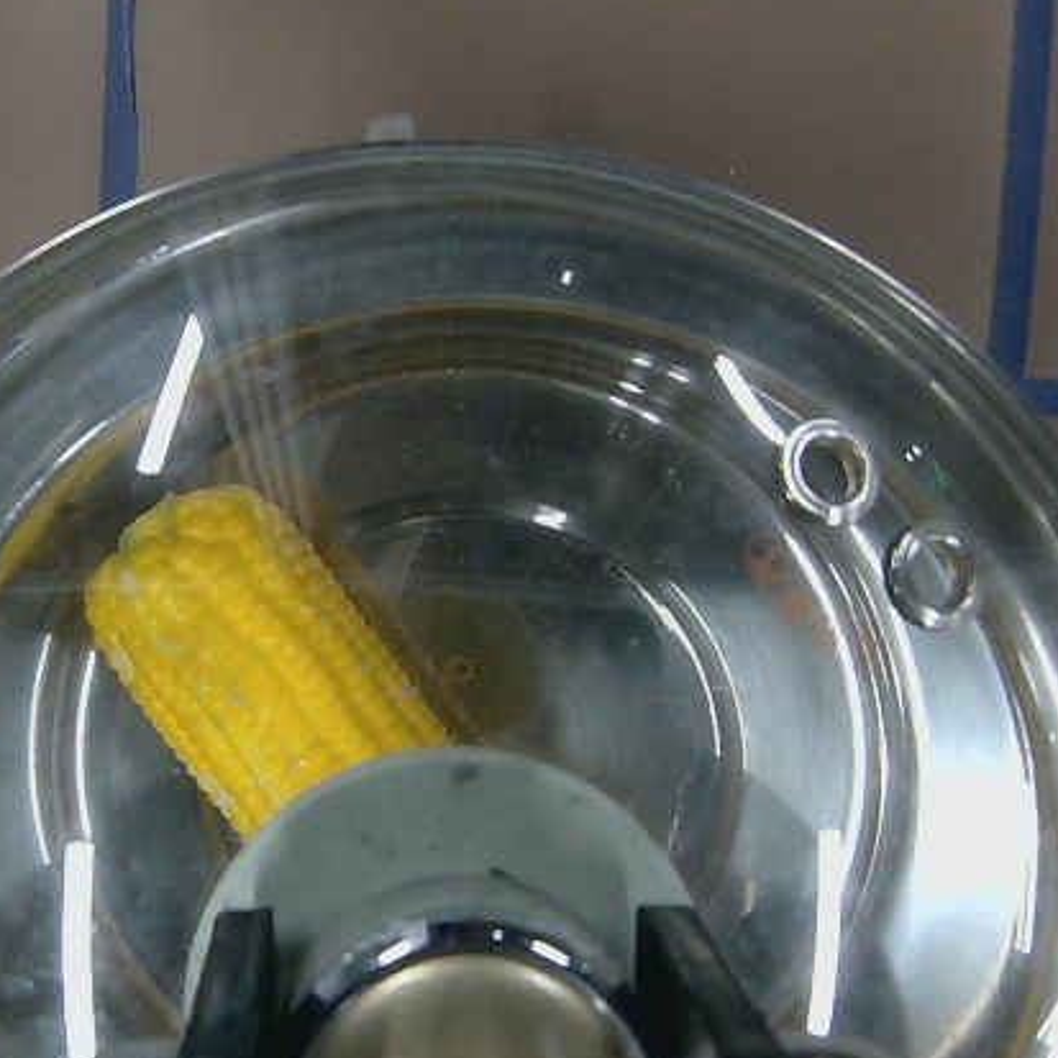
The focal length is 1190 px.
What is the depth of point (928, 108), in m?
0.31
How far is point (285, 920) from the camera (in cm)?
14.7
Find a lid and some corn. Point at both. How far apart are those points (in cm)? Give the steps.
Lid: pixel (728, 544), depth ≈ 25.0 cm
Corn: pixel (239, 644), depth ≈ 24.2 cm
Gap in the image plane ≈ 10.4 cm
Depth gap = 25.0 − 24.2 = 0.8 cm
Straight-line distance = √(gap in the image plane² + depth gap²) = √(10.4² + 0.8²) = 10.4 cm
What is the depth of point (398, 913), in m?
0.14
